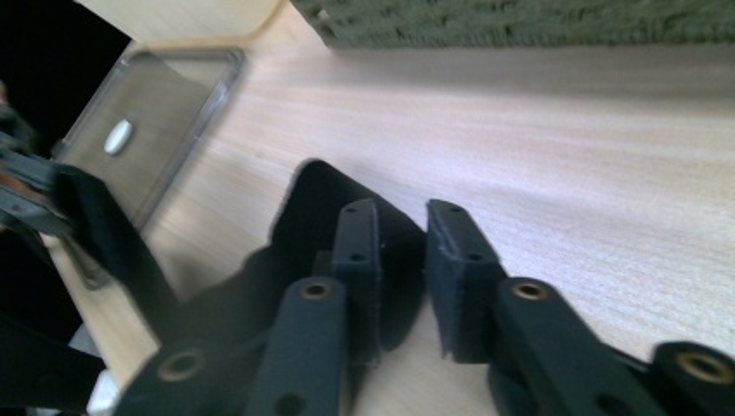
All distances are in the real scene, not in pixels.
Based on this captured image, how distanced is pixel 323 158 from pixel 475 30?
0.298 feet

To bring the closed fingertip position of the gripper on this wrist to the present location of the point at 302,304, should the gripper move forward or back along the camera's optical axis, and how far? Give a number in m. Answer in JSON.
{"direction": "back", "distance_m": 0.049}

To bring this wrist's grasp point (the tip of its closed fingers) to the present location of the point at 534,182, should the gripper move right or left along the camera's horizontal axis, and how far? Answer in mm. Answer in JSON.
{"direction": "right", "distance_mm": 48}

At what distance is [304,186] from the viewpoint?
0.541 feet

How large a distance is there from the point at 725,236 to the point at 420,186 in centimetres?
9.2

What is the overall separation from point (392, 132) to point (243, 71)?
16.5 centimetres

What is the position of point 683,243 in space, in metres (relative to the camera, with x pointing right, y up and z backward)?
(0.084, -0.010, -0.099)

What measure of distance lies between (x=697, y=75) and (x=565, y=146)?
41 mm

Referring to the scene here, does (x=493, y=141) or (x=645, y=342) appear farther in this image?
(x=493, y=141)

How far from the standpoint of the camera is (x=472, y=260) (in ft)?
0.238

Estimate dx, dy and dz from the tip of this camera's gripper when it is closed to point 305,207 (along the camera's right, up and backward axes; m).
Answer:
(-0.035, 0.006, -0.048)

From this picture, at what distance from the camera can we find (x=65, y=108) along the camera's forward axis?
105.0 cm

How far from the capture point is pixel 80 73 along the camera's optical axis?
1.064 m

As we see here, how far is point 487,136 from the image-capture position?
5.70 inches

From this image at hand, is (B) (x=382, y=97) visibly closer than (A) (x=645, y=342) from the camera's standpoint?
No

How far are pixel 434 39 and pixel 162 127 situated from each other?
0.833 feet

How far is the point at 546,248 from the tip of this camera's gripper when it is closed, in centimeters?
4.8

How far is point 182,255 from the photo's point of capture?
0.737ft

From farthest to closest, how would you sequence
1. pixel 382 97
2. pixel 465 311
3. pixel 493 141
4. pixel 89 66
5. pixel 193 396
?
pixel 89 66 → pixel 382 97 → pixel 493 141 → pixel 465 311 → pixel 193 396

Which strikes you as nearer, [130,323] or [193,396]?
[193,396]

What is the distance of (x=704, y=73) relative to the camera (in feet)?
0.369

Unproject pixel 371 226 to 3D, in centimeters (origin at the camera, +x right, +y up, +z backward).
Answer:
(0.1, -0.5, -8.7)

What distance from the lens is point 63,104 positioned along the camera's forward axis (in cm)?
104.7

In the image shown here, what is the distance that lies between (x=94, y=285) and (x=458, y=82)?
10.43 inches

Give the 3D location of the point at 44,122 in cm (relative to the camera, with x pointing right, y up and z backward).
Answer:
(-88.3, 23.1, -102.2)

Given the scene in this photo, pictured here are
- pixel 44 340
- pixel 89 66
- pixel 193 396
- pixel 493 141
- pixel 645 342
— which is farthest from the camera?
pixel 89 66

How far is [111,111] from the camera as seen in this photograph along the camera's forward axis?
41.9 centimetres
